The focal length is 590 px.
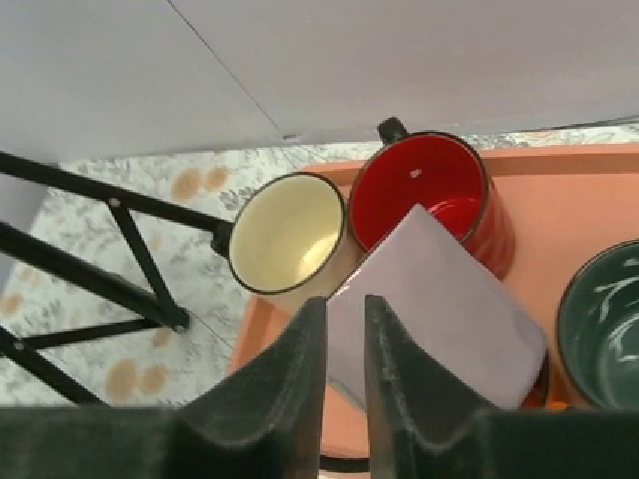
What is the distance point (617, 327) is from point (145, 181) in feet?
1.656

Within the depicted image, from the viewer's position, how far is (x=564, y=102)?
42.6cm

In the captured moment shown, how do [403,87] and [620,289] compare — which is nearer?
[620,289]

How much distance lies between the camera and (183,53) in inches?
19.51

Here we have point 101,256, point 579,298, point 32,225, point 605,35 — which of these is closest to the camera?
point 579,298

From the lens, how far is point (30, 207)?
2.556 feet

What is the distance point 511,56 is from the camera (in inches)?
15.81

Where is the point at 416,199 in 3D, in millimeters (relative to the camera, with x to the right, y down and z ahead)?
(68, -28, 406)

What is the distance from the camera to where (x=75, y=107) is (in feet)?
2.045

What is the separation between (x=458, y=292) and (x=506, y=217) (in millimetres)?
151

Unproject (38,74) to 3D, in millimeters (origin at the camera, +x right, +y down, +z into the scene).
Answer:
(-273, -161, 581)

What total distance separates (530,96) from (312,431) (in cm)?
39.1

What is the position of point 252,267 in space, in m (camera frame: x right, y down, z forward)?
(-0.044, 0.018, 0.393)

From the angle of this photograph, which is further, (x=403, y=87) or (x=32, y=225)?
(x=32, y=225)

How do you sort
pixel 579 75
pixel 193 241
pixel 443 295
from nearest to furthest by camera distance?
pixel 443 295 < pixel 579 75 < pixel 193 241

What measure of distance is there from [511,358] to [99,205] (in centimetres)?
56.0

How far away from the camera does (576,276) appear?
0.910 feet

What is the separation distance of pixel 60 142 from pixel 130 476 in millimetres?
748

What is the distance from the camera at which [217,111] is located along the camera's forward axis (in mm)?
563

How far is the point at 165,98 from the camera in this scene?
1.852 ft

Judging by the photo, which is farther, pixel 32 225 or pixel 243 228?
pixel 32 225

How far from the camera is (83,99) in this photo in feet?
1.981

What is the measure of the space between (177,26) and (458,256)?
1.099 feet
